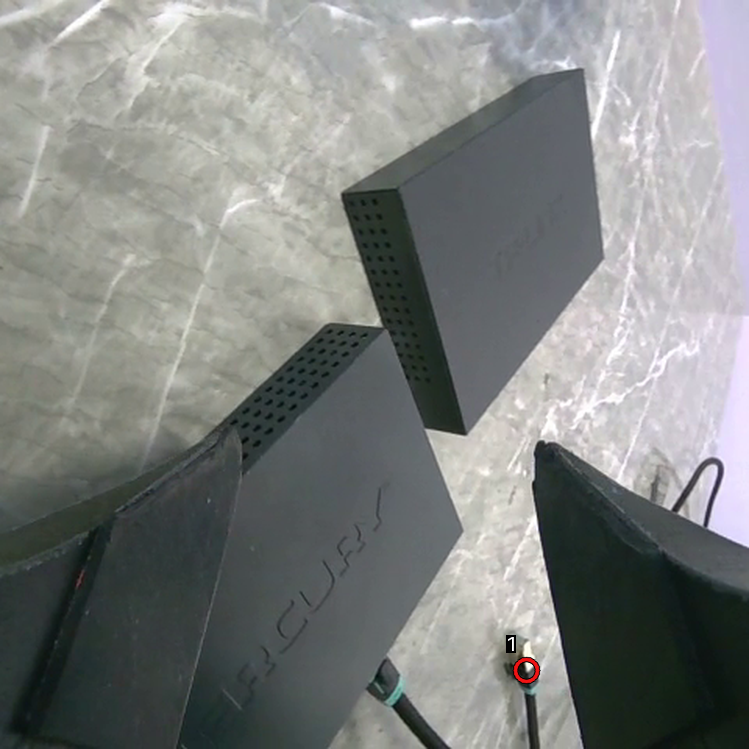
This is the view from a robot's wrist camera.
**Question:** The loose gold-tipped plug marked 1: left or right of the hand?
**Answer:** Right.

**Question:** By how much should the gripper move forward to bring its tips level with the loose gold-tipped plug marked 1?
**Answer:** About 1.4 cm.

